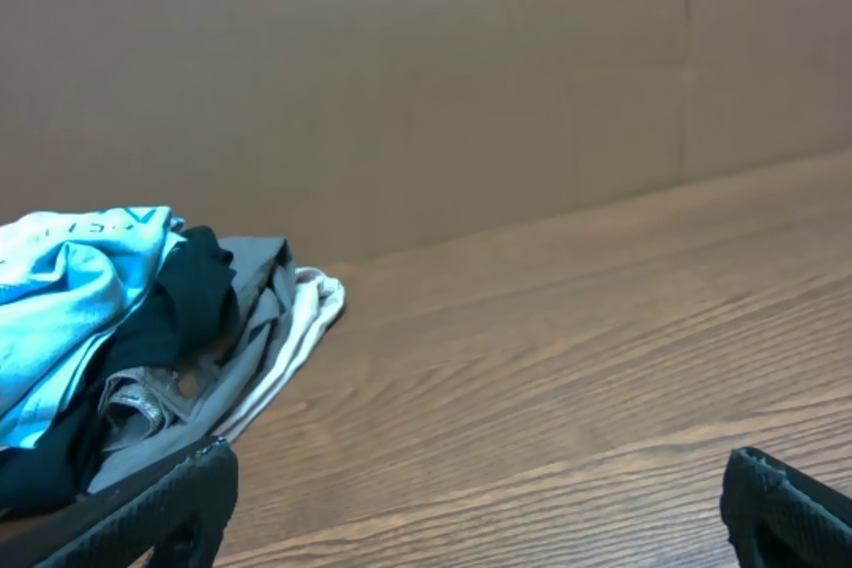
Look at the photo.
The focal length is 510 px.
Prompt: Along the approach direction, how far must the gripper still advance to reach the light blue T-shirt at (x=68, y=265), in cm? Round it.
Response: 21

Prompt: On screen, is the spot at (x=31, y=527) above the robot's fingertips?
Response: no

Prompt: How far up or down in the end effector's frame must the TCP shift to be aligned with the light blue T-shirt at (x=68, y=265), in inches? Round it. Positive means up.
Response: -2

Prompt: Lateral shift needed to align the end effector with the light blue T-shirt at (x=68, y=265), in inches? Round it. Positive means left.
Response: 10

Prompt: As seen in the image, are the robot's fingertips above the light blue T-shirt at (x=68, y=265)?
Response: no

